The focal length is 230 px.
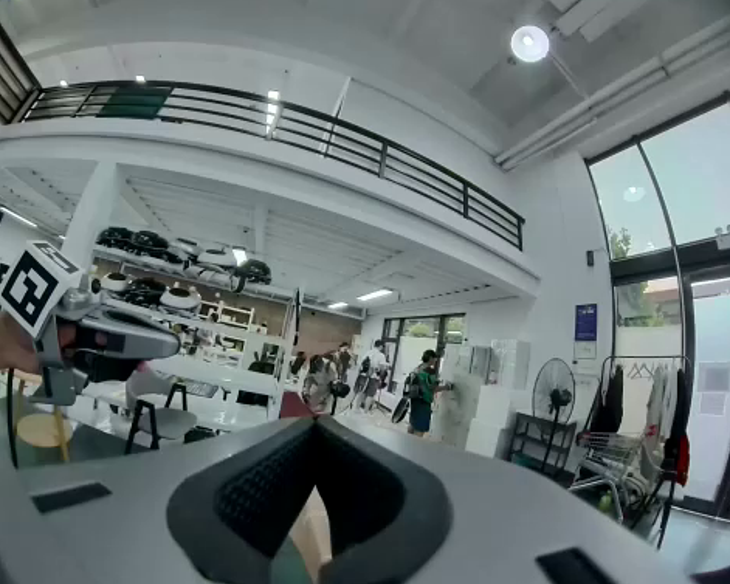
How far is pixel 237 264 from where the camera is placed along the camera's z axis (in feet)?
6.17

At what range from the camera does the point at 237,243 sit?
12.261 feet

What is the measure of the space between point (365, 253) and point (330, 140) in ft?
5.48

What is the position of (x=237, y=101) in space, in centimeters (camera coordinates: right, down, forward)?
(-132.0, -219.9, 199.2)

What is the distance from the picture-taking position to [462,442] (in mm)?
3113

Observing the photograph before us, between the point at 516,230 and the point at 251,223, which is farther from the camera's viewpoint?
the point at 516,230

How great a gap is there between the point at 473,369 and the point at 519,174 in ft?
11.46

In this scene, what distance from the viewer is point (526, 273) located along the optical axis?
3.19m

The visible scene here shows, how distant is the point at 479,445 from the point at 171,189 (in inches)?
207.84

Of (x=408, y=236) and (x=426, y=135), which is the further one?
(x=426, y=135)

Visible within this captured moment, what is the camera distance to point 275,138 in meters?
2.11

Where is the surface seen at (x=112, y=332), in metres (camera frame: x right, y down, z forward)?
(-0.231, 0.035, 0.139)

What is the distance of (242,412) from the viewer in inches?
74.90

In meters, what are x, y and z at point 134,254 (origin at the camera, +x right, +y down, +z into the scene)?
(-1.837, -0.337, 1.334)

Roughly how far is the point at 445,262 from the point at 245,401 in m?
2.81

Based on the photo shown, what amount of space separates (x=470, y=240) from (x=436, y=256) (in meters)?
0.51

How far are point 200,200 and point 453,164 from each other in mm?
3638

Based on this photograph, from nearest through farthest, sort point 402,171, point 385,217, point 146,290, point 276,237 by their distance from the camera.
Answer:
1. point 146,290
2. point 385,217
3. point 402,171
4. point 276,237

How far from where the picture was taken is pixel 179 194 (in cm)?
228.6

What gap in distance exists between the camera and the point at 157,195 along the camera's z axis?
228.6 centimetres

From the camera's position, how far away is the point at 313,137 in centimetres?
229.3

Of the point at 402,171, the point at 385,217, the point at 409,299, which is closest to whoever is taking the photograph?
the point at 385,217
